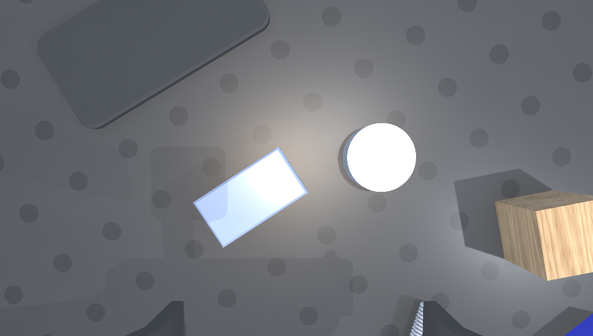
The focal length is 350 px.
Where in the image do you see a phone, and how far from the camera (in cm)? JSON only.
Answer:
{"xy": [141, 50], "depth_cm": 24.7}

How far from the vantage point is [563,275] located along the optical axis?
0.710 ft

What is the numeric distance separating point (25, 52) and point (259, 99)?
17.6cm

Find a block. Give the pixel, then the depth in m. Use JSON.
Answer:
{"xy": [250, 197], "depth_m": 0.234}

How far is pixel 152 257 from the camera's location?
261mm

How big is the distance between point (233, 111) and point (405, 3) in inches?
5.86

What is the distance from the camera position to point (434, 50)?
0.837 feet

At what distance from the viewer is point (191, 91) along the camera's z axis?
0.840 ft

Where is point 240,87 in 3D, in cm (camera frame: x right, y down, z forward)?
(-4.2, -6.0, 25.6)

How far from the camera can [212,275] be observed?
262 mm

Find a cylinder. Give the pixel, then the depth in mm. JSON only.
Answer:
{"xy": [379, 157], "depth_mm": 234}

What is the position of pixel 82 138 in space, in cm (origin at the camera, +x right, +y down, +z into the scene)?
(-15.9, -2.2, 25.7)

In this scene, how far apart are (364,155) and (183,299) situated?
0.174 m

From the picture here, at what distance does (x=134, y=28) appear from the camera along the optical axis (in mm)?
246

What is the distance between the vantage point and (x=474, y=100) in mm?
257

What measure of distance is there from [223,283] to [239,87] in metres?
0.148

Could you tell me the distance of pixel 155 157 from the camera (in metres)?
0.258
